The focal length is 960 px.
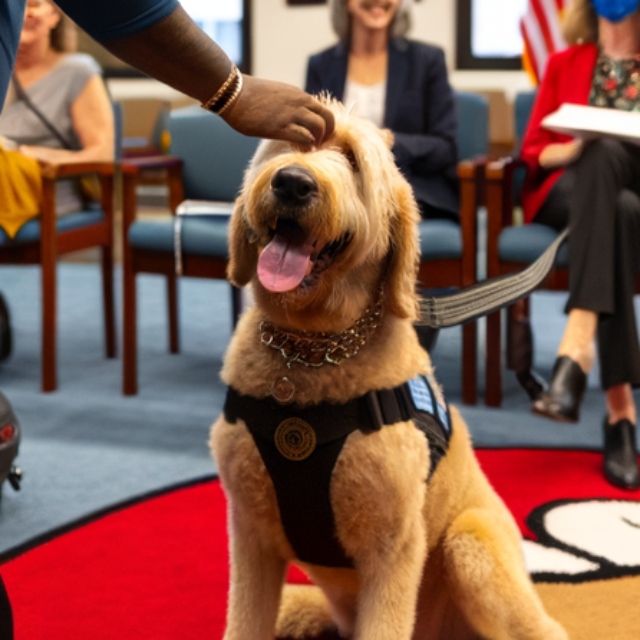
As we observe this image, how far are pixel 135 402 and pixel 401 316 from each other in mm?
1969

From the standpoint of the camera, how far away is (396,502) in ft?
4.27

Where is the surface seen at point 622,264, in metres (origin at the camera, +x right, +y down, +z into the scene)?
(0.82, -0.16, 2.71)

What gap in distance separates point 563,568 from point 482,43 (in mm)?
4976

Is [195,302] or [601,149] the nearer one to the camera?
[601,149]

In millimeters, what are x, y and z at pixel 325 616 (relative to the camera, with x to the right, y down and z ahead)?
(2, 518, 1818)

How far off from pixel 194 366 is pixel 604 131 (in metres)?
1.70

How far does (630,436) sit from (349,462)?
5.08 feet

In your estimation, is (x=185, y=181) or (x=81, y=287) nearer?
(x=185, y=181)

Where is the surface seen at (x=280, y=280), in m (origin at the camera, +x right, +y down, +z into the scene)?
(-0.05, -0.05, 1.19)

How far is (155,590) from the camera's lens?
6.48 feet

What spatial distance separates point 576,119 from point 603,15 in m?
0.54

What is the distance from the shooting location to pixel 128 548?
2.15 m

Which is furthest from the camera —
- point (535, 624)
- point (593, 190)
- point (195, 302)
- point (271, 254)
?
point (195, 302)

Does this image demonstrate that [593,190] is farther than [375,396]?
Yes

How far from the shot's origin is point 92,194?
348 centimetres

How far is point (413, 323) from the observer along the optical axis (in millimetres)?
1495

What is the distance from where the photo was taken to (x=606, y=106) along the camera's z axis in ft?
10.3

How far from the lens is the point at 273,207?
3.92 feet

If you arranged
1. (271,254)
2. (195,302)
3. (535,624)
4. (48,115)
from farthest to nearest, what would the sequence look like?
(195,302) > (48,115) > (535,624) > (271,254)

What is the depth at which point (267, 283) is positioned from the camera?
119 centimetres

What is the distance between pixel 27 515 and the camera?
7.57ft

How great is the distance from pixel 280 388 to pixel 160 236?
1.95 metres
